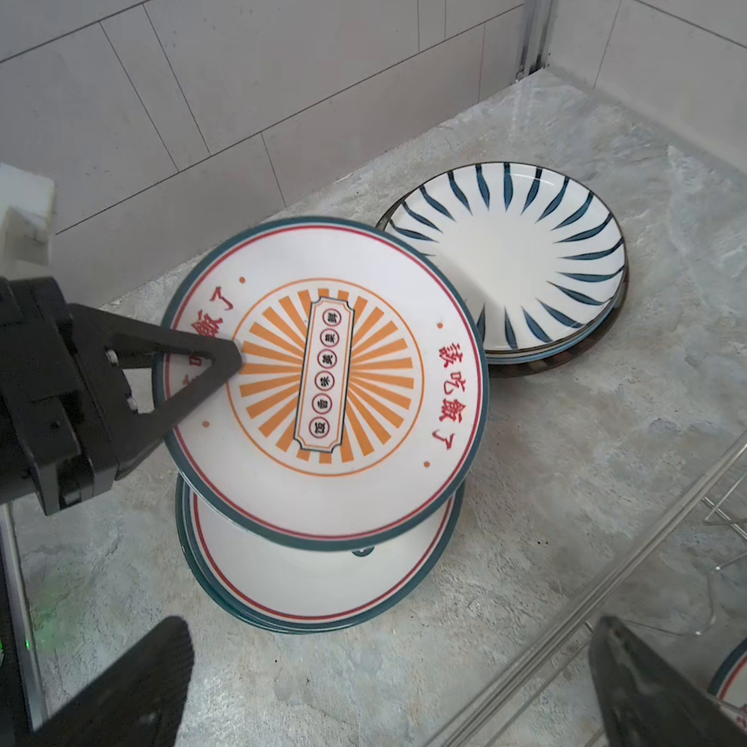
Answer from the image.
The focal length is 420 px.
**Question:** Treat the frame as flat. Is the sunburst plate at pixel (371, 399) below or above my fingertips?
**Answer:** above

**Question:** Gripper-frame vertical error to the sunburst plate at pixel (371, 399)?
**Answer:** 2.8 centimetres down

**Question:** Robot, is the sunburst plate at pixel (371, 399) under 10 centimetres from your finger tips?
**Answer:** nope

